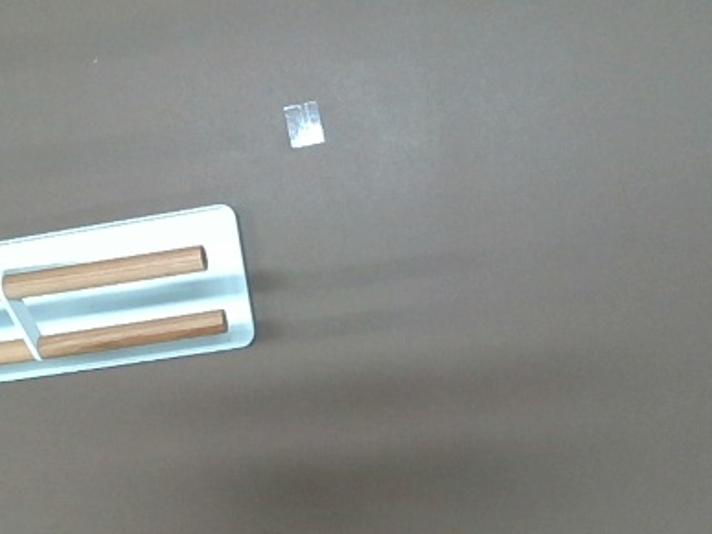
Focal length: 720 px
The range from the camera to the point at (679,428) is 52.6 cm.
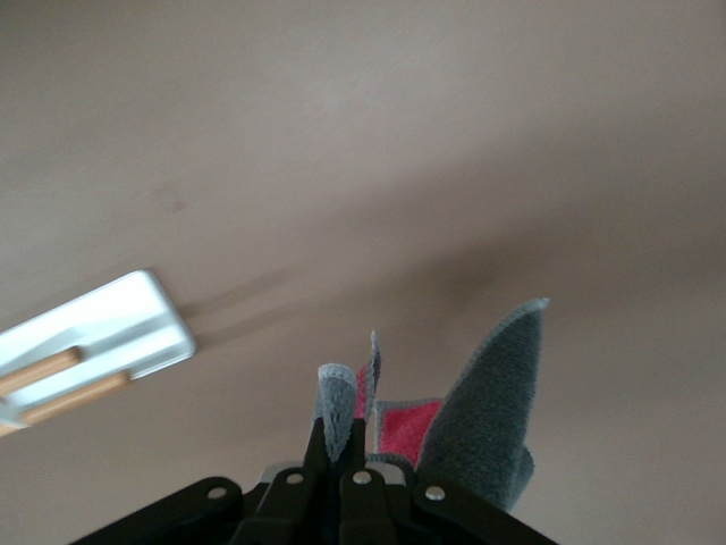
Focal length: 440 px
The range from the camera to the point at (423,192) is 40.1 cm.
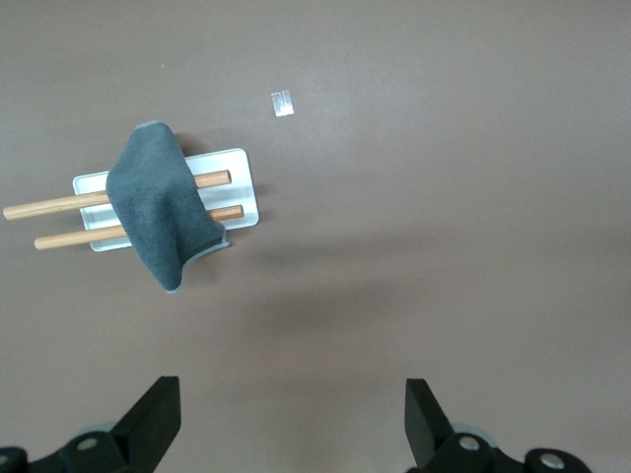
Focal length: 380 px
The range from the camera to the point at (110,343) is 56.5 cm.
